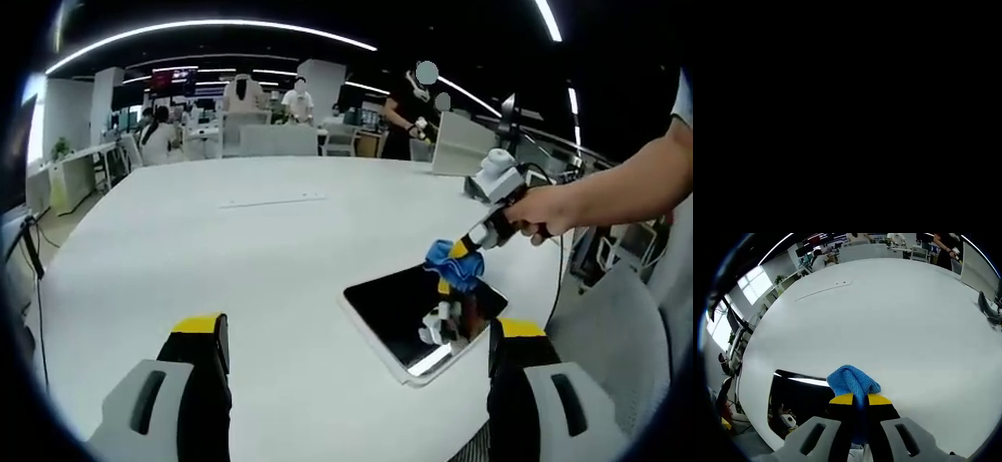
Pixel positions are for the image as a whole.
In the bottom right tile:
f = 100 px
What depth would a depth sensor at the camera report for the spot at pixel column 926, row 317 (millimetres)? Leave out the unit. 179
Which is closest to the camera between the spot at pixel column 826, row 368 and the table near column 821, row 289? spot at pixel column 826, row 368
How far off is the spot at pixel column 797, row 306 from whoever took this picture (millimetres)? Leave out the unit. 328
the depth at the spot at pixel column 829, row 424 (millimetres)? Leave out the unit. 52
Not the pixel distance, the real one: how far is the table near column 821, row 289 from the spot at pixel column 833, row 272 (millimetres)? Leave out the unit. 249
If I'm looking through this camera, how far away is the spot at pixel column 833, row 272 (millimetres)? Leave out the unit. 471
